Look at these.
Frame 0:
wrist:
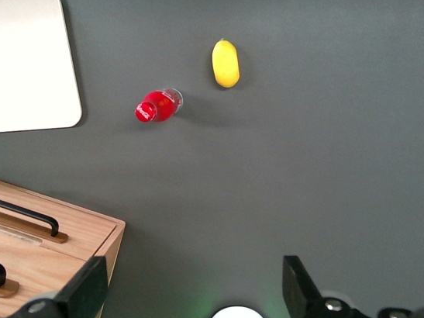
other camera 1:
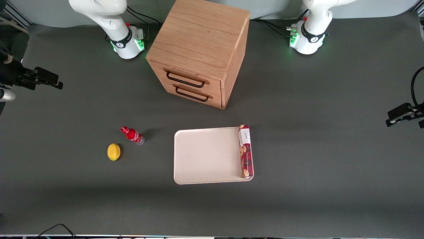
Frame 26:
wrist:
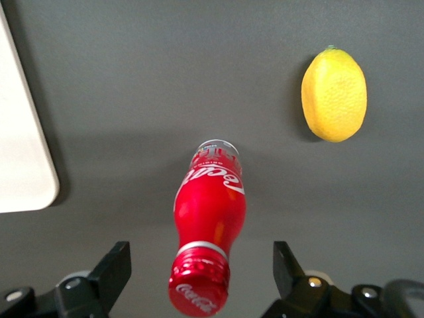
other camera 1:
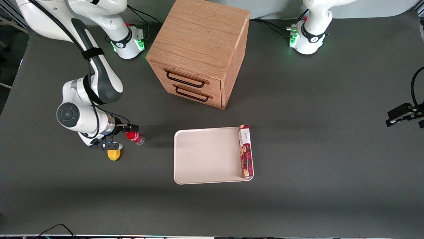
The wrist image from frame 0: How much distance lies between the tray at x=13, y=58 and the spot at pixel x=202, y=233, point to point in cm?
It comes to 53.1 centimetres.
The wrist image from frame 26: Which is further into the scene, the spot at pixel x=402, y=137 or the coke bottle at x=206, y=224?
The spot at pixel x=402, y=137, it's more distant.
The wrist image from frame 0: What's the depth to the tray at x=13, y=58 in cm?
About 58.7 centimetres from the camera.
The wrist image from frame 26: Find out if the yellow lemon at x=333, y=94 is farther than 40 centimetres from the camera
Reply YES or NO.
NO
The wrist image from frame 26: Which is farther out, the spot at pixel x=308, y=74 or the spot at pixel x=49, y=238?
Probably the spot at pixel x=49, y=238.
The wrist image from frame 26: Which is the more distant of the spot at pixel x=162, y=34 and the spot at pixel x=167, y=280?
The spot at pixel x=167, y=280 is deeper.
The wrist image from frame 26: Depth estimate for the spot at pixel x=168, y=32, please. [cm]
The spot at pixel x=168, y=32 sits about 24.3 centimetres away.
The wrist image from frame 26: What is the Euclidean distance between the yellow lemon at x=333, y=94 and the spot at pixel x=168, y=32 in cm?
Somewhere around 16.2 centimetres.
